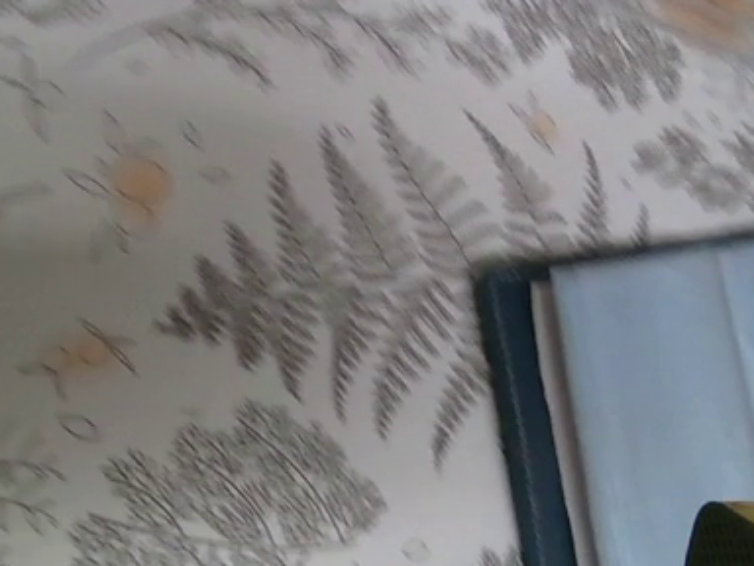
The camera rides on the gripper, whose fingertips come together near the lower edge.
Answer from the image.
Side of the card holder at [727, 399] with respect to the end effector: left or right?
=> right
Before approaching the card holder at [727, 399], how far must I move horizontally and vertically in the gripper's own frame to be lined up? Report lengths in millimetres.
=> 126 right and 64 down
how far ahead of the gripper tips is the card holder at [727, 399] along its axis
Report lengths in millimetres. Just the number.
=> 118
